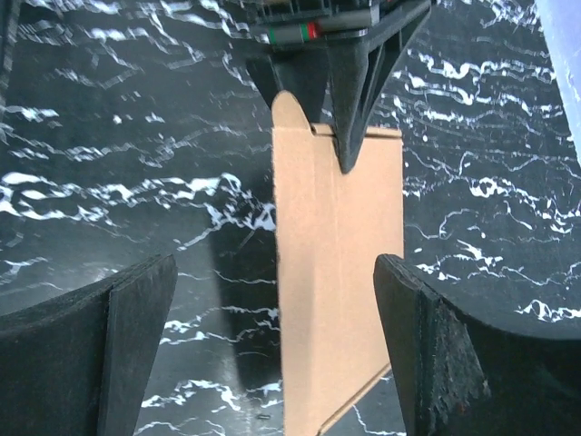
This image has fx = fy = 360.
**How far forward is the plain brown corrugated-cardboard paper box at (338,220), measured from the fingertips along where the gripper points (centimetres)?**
Still 6.6 centimetres.

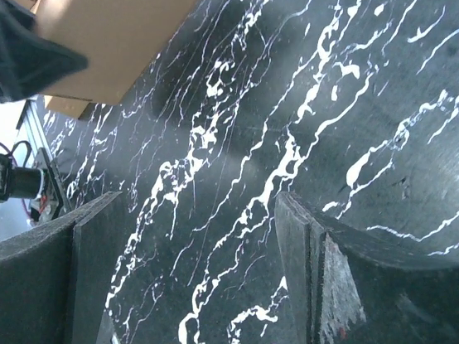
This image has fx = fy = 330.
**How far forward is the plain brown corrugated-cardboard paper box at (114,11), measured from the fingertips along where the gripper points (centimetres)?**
Still 22.4 centimetres.

